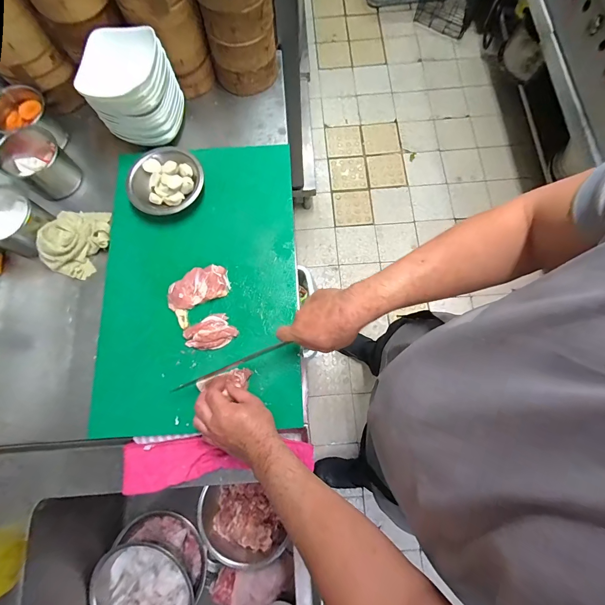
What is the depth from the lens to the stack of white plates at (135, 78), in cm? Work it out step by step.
Edge pixels: (129, 26), (129, 143)
Physical size across the view ≈ 23.9 cm
Size in the image = 143 − 26 = 117 px
Focal length ≈ 310 px
Depth = focal length × physical size ÷ size in the image = 310 × 23.9 ÷ 117 = 63.3 cm
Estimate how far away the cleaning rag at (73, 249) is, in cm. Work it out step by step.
Edge pixels: (36, 244), (109, 244)
Physical size across the view ≈ 14.9 cm
Size in the image = 109 − 36 = 73 px
Depth = focal length × physical size ÷ size in the image = 310 × 14.9 ÷ 73 = 63.3 cm
